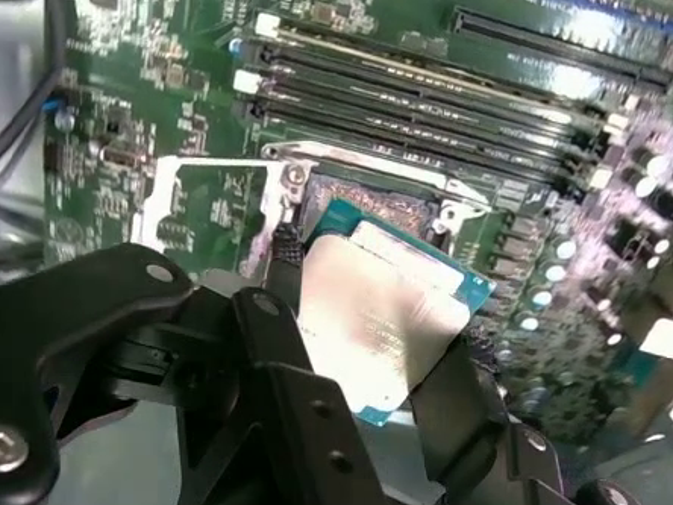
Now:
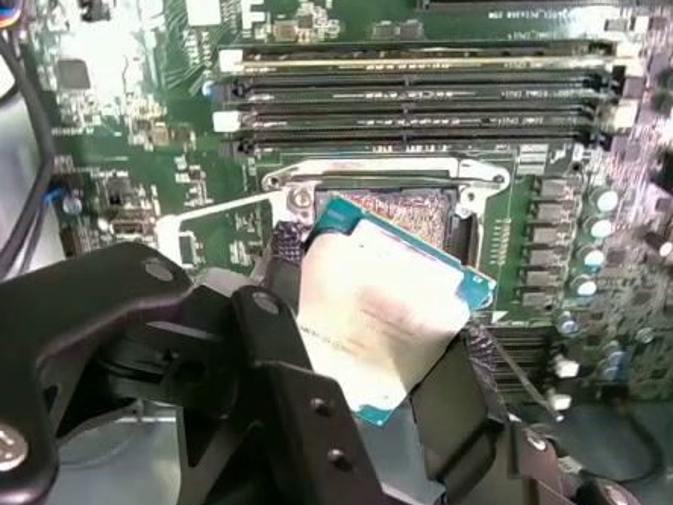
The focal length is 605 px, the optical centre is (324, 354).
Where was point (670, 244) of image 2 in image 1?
[608, 302]
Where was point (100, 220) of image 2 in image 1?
[91, 144]
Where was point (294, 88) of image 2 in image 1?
[316, 69]
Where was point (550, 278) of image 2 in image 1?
[500, 307]
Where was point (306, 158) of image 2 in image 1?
[310, 138]
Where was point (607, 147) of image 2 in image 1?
[578, 202]
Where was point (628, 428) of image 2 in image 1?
hidden
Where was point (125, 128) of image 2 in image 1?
[140, 59]
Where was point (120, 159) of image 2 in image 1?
[127, 89]
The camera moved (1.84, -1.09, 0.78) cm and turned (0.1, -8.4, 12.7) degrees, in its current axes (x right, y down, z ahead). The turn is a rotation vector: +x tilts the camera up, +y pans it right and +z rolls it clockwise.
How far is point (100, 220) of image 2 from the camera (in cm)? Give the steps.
Same point in image 1: (91, 144)
Lens distortion: small
With the camera's turn undone = (91, 144) rotated by (-0.1, 8.4, -12.7) degrees = (150, 199)
Disparity in x = 150 - 100 = 50 px
Pixels from centre = 150 - 324 = -174 px
Depth = (focal length × move right - pixels from centre × move ahead) / disparity = (605 × 1.84 - (-174) × 0.78) / 50 = (1113.2 - (-135.72)) / 50 = 1248.92 / 50 = 25.0 cm
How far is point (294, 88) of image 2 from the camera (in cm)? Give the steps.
Same point in image 1: (316, 69)
Lens distortion: small
With the camera's turn undone = (316, 69) rotated by (-0.1, 8.4, -12.7) degrees = (342, 69)
Disparity in x = 342 - 294 = 48 px
Pixels from centre = 342 - 324 = 18 px
Depth = (focal length × move right - pixels from centre × move ahead) / disparity = (605 × 1.84 - 18 × 0.78) / 48 = (1113.2 - 14.04) / 48 = 1099.16 / 48 = 22.9 cm
